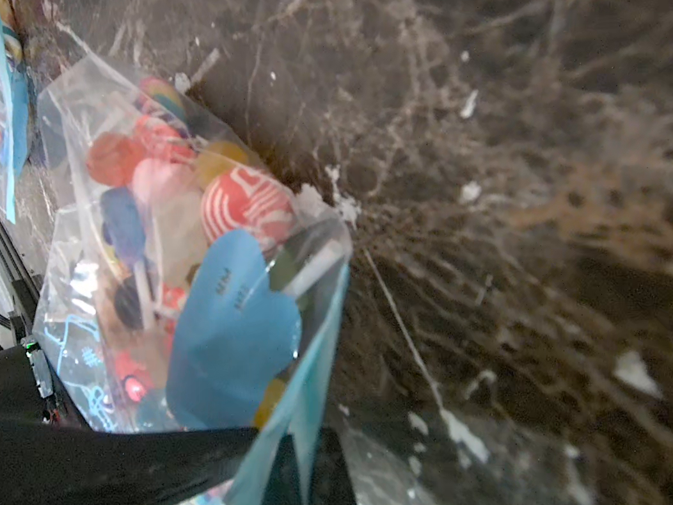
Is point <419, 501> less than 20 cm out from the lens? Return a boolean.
true
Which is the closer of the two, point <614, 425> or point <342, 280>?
point <614, 425>
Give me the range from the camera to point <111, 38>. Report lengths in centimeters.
approximately 15.7 cm
